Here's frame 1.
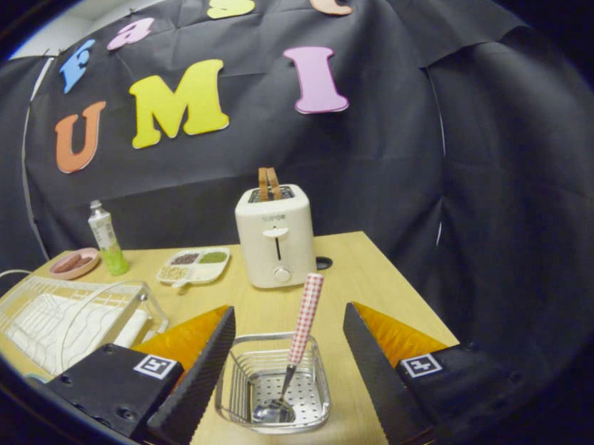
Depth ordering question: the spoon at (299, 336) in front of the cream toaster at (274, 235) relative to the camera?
yes
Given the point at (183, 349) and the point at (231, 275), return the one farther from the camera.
the point at (231, 275)
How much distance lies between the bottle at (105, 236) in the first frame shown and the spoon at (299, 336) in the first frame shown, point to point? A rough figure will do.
0.52 m
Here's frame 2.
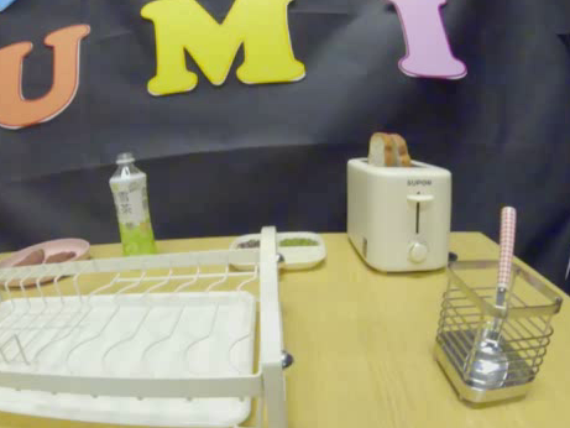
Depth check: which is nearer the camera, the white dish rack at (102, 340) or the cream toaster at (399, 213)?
the white dish rack
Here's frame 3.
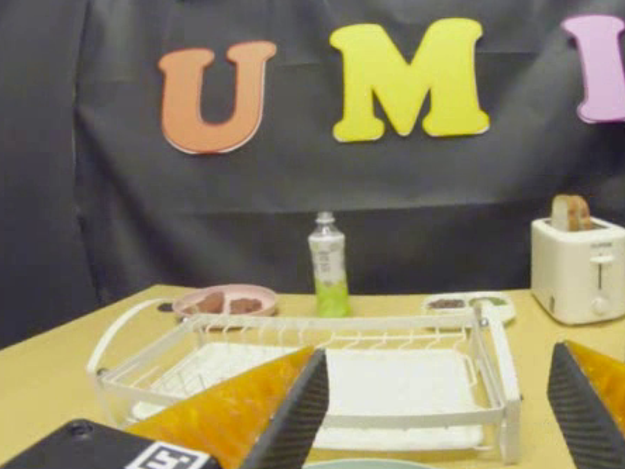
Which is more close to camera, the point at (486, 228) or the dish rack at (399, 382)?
the dish rack at (399, 382)
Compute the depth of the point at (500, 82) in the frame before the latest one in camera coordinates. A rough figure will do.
0.81 m
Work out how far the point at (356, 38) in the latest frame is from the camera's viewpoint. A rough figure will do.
0.94 m
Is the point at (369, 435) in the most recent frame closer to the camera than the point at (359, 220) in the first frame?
yes
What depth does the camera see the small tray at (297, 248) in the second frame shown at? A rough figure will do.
0.66 m
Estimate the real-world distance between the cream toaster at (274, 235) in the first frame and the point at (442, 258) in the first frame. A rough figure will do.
0.67 m
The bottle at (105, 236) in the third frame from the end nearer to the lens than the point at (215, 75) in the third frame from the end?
yes
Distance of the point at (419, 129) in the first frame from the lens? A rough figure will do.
0.61 m
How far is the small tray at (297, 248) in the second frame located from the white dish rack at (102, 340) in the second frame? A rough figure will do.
0.37 m
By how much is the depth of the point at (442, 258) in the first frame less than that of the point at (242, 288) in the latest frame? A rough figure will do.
0.24 m
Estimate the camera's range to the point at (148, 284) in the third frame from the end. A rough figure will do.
0.41 m
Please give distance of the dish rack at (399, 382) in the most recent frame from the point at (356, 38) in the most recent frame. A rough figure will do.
0.83 m
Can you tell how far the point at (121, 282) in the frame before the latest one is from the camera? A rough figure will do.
0.55 m
